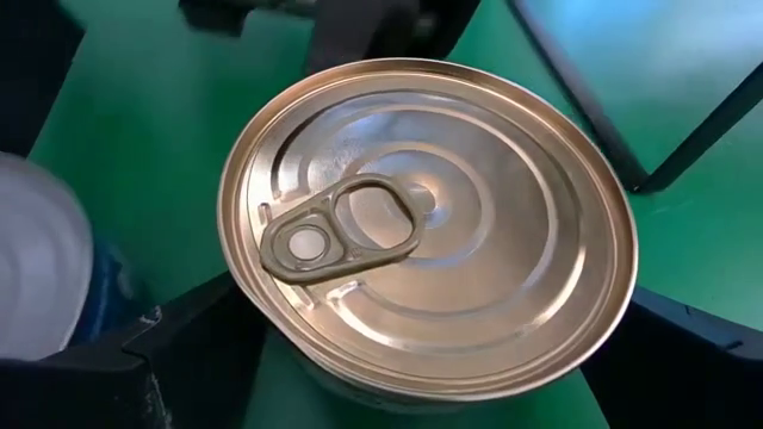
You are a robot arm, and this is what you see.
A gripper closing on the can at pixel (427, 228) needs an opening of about 3.4 in.
